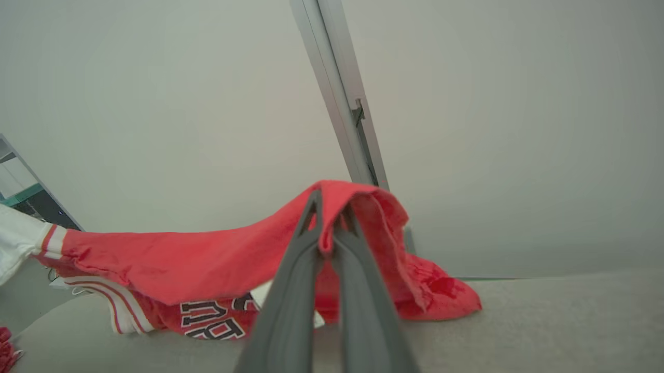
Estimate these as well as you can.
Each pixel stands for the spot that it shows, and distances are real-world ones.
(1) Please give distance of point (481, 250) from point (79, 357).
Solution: around 651 millimetres
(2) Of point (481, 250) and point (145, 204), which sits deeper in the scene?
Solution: point (145, 204)
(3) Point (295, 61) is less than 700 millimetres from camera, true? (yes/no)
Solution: yes
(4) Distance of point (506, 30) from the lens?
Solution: around 310 millimetres
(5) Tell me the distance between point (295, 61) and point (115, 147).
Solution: around 484 millimetres
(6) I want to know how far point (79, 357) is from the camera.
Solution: around 293 millimetres
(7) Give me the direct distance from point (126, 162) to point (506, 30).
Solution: around 767 millimetres
